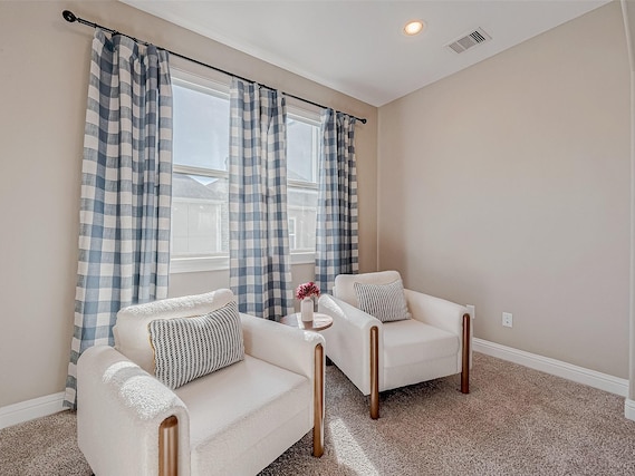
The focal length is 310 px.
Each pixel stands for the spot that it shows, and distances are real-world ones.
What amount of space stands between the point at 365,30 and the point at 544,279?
2423 millimetres

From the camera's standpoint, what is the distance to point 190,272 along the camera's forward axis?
243 cm

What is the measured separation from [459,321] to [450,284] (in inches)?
43.2

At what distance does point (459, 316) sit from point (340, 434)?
1.07 meters

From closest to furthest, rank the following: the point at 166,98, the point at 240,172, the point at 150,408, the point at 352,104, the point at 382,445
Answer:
the point at 150,408
the point at 382,445
the point at 166,98
the point at 240,172
the point at 352,104

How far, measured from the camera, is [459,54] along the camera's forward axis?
109 inches

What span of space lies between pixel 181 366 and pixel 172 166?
1451 millimetres

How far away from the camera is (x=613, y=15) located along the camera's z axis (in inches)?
83.8

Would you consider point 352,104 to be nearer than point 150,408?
No

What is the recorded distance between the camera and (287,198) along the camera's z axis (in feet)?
9.94

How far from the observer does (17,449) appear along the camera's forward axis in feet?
5.14

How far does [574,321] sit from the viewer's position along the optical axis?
7.67 ft

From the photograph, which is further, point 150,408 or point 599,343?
point 599,343

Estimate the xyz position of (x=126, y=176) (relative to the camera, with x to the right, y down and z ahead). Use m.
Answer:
(-1.22, -0.39, 1.99)

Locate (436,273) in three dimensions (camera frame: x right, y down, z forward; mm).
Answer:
(1241, 372, 3248)

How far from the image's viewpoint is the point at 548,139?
96.5 inches

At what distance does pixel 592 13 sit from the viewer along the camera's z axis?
2.22m

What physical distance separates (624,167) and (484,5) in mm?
1459

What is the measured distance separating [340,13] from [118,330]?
2.48 metres

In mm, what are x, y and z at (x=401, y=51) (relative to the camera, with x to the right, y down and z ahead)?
(730, -1628, 2725)

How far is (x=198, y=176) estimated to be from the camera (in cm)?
254

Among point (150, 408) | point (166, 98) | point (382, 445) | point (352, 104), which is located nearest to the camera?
point (150, 408)
